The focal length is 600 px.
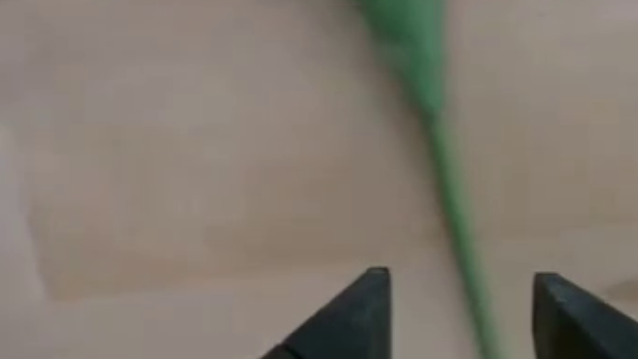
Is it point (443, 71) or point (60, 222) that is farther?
point (60, 222)

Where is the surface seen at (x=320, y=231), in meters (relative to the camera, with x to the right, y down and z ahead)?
(0.001, 0.012, 0.143)

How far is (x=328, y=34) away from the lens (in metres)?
0.14

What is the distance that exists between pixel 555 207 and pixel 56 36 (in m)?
0.12

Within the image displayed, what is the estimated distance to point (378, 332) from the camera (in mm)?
81

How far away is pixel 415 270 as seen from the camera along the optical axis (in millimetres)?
140

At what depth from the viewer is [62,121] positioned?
151mm

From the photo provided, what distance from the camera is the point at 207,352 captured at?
0.505 ft

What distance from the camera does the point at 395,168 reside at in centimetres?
13.8

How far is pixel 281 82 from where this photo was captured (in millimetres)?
140

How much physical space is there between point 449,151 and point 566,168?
27 mm

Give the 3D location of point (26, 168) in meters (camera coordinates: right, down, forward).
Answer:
(-0.068, -0.002, 0.155)

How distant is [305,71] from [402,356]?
0.07 meters

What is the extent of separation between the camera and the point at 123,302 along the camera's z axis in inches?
6.14

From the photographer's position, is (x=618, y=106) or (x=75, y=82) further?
(x=75, y=82)

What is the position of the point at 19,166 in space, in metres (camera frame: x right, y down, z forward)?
(-0.070, -0.003, 0.155)

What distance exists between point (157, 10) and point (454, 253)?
0.09m

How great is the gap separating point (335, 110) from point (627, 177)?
0.07 m

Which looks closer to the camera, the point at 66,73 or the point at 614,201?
the point at 614,201

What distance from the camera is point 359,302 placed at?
0.09 metres

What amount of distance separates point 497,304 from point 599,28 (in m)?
0.07
